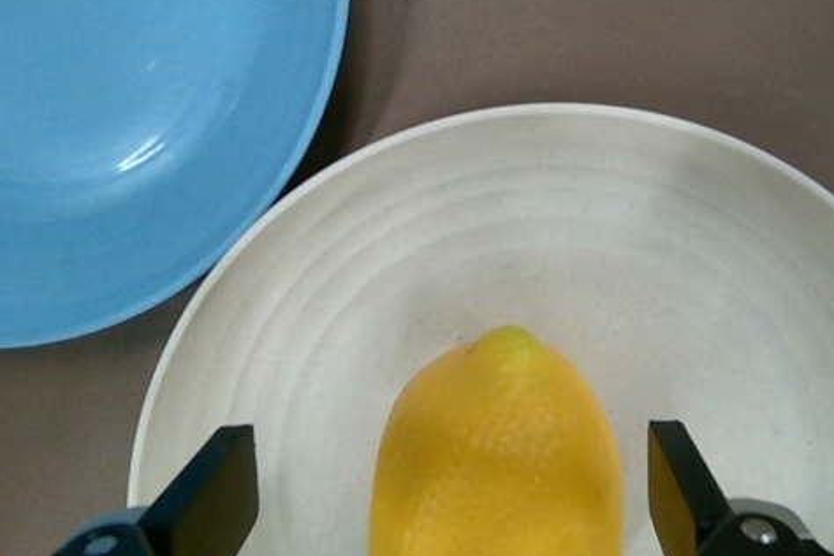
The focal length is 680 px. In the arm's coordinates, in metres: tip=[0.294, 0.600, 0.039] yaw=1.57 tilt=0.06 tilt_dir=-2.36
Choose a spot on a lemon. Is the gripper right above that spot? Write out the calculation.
Lemon: pixel (498, 467)
Going straight down, the gripper lands at: (452, 435)
Gap right in the image ≈ 0.012 m
Gap up in the image ≈ 0.004 m
Image right, in the arm's axes = (cos(yaw), sin(yaw)) = (cos(1.57), sin(1.57)) = (0.001, 1.000)
Image up, in the arm's axes = (-sin(yaw), cos(yaw)) = (-1.000, 0.001)
Move = gap right · image right + gap up · image up = 0.012 · (0.001, 1.000) + 0.004 · (-1.000, 0.001) = (-0.004, 0.012) m
Target = tip + move = (0.294, 0.600) + (-0.004, 0.012) = (0.290, 0.612) m
Distance to move = √((-0.004)² + 0.012²) = 0.013 m
Lined up (within 0.02 m)? 0.013 < 0.02, so yes
